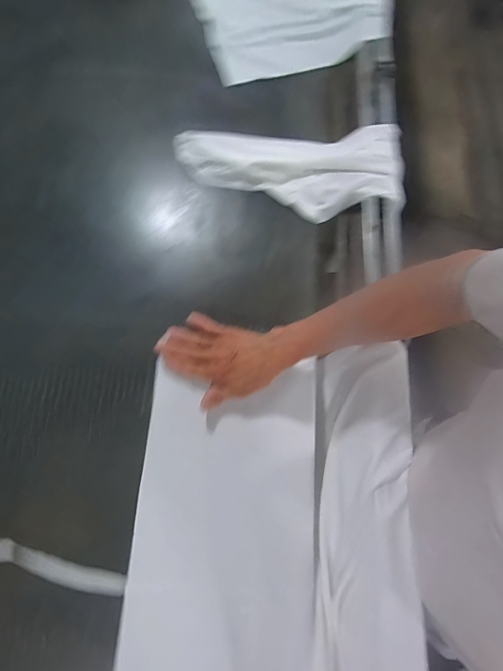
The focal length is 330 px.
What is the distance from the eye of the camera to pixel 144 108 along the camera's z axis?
2.024 ft

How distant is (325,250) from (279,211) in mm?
104

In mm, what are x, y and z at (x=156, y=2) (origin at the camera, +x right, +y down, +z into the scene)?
(-198, -696, 688)

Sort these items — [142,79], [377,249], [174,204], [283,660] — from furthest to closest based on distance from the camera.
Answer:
[142,79]
[174,204]
[377,249]
[283,660]

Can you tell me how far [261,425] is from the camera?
0.461 meters

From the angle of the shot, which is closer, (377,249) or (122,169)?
(377,249)

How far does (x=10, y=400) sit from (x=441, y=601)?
22.10 inches

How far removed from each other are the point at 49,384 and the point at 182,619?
34.4cm

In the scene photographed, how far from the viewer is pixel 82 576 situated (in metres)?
0.397

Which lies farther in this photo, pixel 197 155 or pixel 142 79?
pixel 142 79

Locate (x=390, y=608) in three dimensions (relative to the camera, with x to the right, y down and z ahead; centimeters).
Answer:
(16.1, 31.7, 38.3)

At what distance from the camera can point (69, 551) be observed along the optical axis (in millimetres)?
401

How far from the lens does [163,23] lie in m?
0.670

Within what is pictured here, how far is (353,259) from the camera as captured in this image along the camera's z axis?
52.8 cm

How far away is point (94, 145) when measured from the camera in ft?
2.005

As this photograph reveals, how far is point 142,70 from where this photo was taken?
646mm

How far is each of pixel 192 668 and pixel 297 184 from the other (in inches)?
26.51

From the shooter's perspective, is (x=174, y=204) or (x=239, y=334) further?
(x=174, y=204)

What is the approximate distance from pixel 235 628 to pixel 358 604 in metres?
0.149

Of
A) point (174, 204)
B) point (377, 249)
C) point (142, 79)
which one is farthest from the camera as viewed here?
point (142, 79)

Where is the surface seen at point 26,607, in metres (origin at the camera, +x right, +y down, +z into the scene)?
(-0.285, 0.344, 0.416)

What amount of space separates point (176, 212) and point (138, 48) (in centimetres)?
40.4

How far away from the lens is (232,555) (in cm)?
41.4
